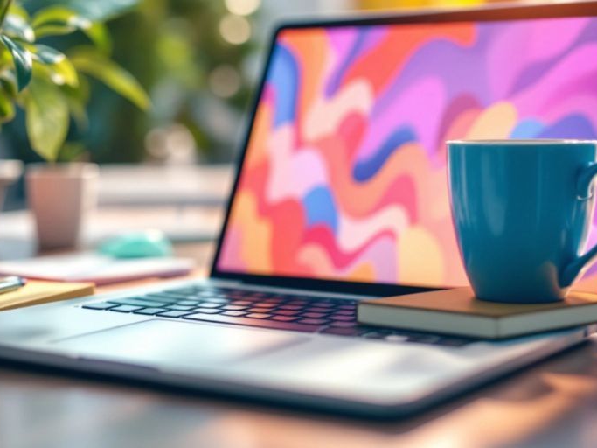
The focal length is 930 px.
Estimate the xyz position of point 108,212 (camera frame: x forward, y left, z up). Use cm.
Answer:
(188, 38, 2)

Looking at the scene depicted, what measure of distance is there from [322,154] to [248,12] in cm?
360

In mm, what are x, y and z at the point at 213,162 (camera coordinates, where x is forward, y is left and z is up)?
(4396, 401, 291)

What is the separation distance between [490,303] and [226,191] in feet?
4.89

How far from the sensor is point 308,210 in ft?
3.03

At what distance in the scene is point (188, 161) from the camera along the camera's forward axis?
4466 millimetres

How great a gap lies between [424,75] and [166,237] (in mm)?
641

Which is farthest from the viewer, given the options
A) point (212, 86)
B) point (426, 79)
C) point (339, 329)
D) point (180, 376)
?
point (212, 86)

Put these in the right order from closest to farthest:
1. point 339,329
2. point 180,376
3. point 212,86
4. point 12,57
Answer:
point 180,376 → point 339,329 → point 12,57 → point 212,86

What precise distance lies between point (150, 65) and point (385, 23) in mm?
3084

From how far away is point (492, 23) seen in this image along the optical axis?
2.84 ft

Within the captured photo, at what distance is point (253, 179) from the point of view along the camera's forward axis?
96 centimetres

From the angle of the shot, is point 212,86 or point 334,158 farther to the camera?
point 212,86

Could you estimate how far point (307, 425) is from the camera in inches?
17.7

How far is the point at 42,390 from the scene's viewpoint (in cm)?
52

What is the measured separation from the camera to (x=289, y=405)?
1.57 feet

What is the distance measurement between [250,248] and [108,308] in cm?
24

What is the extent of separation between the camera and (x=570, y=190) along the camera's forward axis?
62 cm

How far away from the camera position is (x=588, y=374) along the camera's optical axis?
0.56m

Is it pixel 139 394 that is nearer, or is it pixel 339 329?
pixel 139 394

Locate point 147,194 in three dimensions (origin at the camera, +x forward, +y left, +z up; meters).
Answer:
(2.02, 0.33, 0.06)

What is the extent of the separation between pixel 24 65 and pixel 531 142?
40cm
